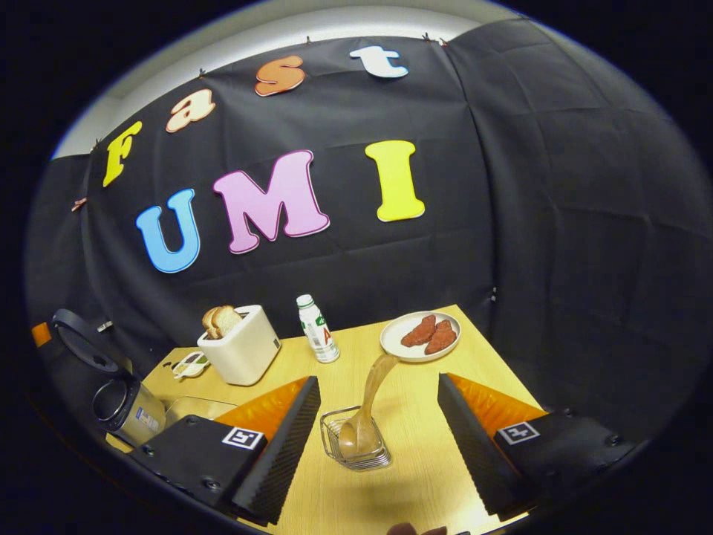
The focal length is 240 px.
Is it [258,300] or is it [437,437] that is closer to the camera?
[437,437]

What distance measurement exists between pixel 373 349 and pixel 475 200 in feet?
2.204

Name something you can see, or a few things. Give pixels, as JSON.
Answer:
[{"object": "holder", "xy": [377, 461]}]

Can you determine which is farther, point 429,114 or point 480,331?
point 480,331

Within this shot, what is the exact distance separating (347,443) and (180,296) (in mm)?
837

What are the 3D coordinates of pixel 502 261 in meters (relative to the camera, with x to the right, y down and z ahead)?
(0.548, -0.030, 0.780)

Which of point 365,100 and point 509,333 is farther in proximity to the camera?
point 509,333

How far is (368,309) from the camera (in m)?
0.827

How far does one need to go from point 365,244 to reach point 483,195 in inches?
19.42

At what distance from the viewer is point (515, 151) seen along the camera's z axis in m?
0.601

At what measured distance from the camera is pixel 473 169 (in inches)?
28.80

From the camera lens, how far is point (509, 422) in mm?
63

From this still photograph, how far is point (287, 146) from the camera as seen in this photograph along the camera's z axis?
68.0cm

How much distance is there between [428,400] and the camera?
0.349 metres

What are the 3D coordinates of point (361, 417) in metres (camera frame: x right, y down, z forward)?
(0.001, 0.217, 0.250)

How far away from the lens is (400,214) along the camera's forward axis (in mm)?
758

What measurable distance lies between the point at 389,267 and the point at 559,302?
61.6 centimetres

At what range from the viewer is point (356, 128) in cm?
67.9
